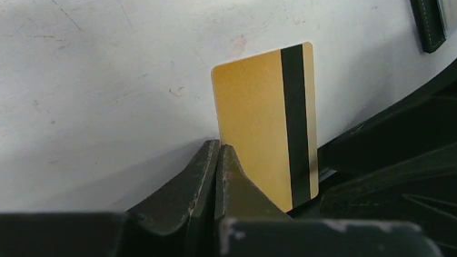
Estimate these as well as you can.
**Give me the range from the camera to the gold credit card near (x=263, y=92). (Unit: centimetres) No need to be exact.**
16

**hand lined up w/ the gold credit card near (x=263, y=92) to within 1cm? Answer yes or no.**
No.

